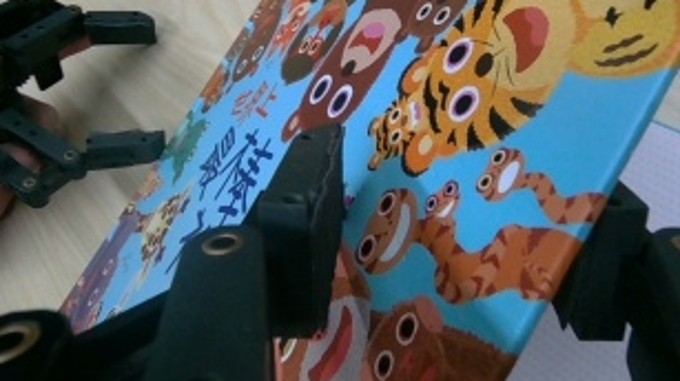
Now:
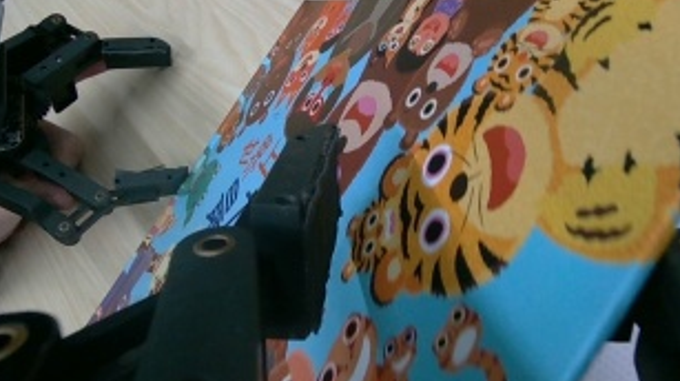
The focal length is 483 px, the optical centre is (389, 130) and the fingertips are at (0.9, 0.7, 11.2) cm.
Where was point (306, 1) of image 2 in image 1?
out of view
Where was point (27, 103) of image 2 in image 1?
[4, 64]
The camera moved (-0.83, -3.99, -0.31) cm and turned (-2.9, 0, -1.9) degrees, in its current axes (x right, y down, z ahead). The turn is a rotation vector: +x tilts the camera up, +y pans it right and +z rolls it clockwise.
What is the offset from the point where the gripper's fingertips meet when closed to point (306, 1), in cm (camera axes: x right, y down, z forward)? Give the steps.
Match in image 1: out of view, so can't triangulate
Depth by eye ≈ 28.9 cm
Right of the camera = (x - centre x) · depth / focal length = (306 - 389) · 28.9 / 483 = -5.0 cm
Down from the camera = (y - centre y) · depth / focal length = (1 - 130) · 28.9 / 483 = -7.7 cm
Offset = (right, down, depth) - fingertips = (-5.0, -7.7, 28.9) - (0.9, 0.7, 11.2) = (-5.9, -8.4, 17.7) cm
If I closed now, would that point be between the fingertips? no
